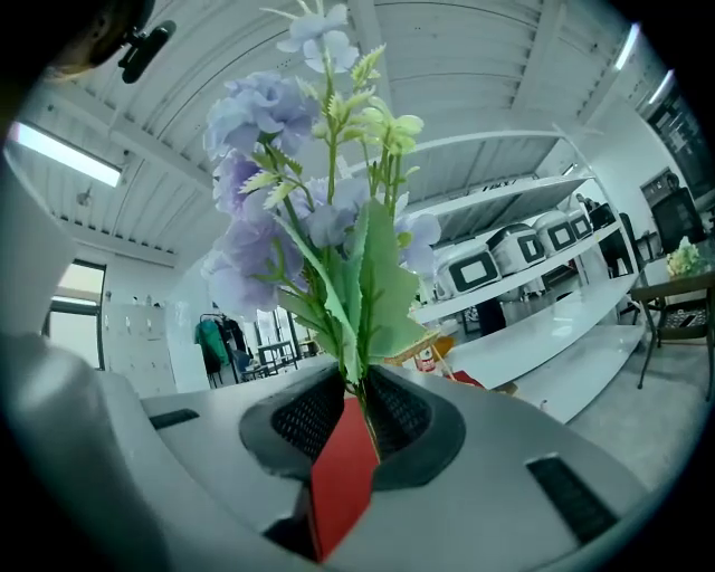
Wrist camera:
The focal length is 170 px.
pixel (334,438) depth from viewpoint: 37.1 centimeters.
pixel (237,371) depth from viewpoint: 243.2 centimeters.
pixel (213,365) depth from viewpoint: 215.8 centimeters.
pixel (482,342) depth from viewpoint: 96.0 centimeters.
pixel (449,295) depth from viewpoint: 78.1 centimeters.
pixel (511,348) depth from viewpoint: 72.5 centimeters.
pixel (478,263) observed depth: 72.6 centimeters.
